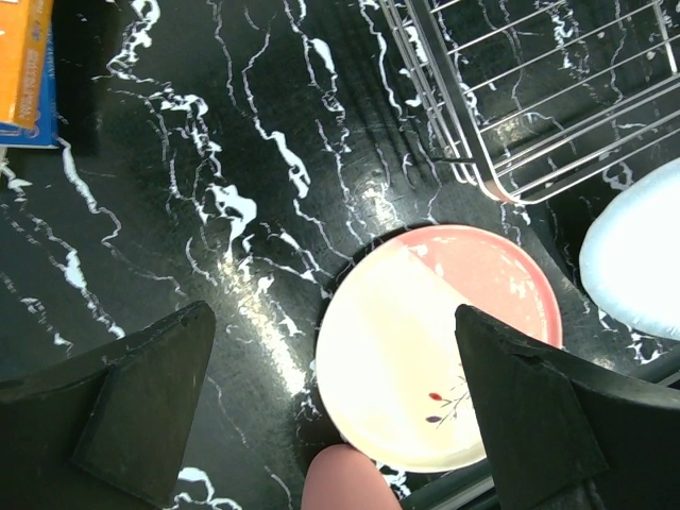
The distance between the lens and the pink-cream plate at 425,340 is 0.338 metres.
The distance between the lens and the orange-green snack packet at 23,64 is 0.232 metres.
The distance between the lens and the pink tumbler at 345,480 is 0.280 metres.
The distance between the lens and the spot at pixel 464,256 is 0.332 metres.
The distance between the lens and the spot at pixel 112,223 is 0.297 metres.
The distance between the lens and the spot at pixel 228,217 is 0.309 metres.
